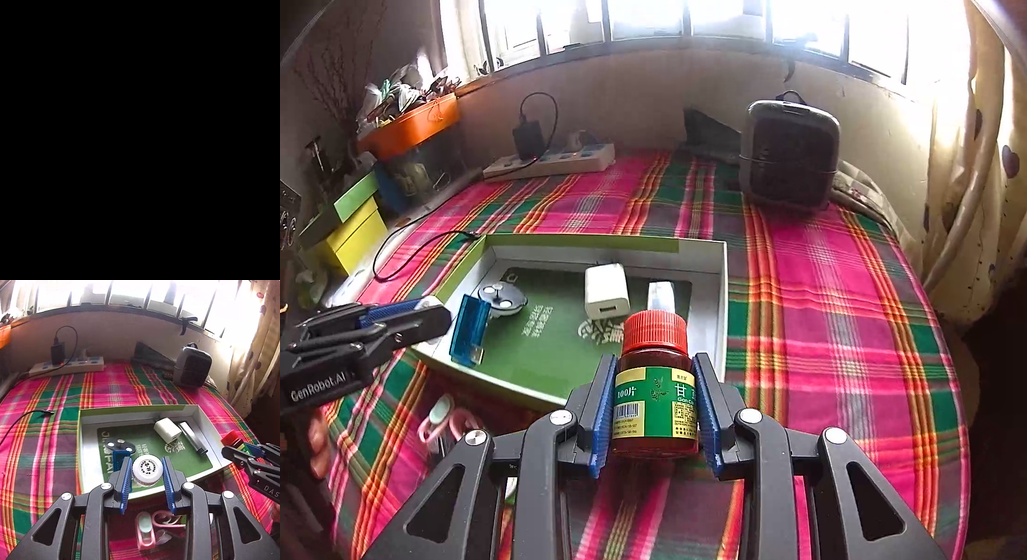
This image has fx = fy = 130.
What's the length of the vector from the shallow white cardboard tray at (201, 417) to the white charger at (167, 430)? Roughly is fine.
Approximately 10 centimeters
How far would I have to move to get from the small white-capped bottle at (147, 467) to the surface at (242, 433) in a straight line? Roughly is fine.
Approximately 36 centimeters
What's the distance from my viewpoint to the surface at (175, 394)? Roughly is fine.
Approximately 36 centimeters
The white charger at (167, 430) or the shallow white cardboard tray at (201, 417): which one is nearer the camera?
The white charger
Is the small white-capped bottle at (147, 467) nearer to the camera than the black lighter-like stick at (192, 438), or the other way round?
The small white-capped bottle
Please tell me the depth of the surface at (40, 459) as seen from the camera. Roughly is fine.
Approximately 16 centimeters
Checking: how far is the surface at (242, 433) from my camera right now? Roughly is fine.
Approximately 31 centimeters
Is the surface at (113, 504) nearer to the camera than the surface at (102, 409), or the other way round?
The surface at (113, 504)
